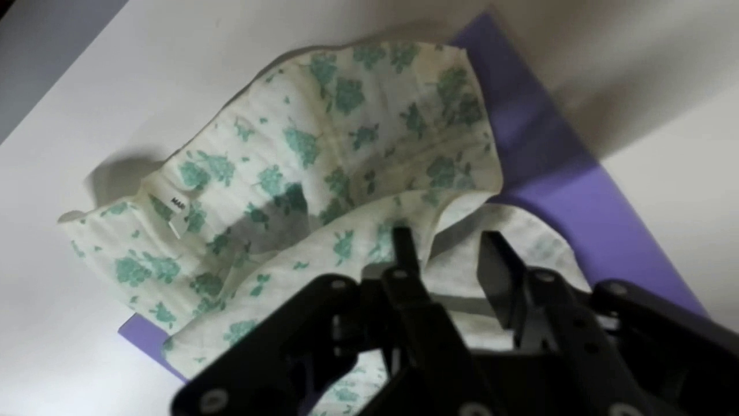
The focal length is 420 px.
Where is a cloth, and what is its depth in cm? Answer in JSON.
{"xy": [344, 153], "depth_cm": 17.8}
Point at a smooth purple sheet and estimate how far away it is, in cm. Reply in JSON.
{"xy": [560, 185], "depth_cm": 18.5}
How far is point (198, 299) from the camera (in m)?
0.204
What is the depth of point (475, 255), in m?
0.180
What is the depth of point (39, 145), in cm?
20.2
